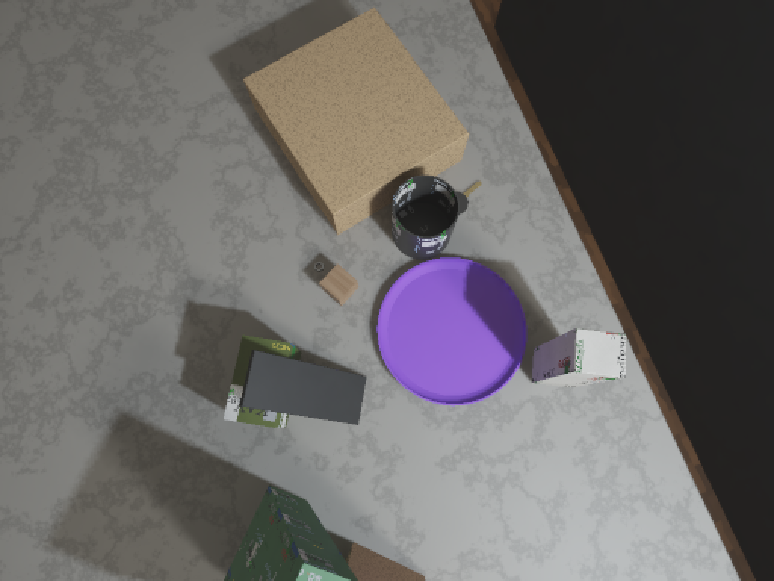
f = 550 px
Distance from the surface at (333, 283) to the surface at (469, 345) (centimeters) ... 16.1 centimeters
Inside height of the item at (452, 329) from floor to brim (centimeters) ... 0.9 centimeters
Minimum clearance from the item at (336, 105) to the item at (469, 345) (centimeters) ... 8.0 centimeters
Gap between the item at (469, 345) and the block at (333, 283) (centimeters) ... 3.3 centimeters
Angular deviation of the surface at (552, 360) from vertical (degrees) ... 0°
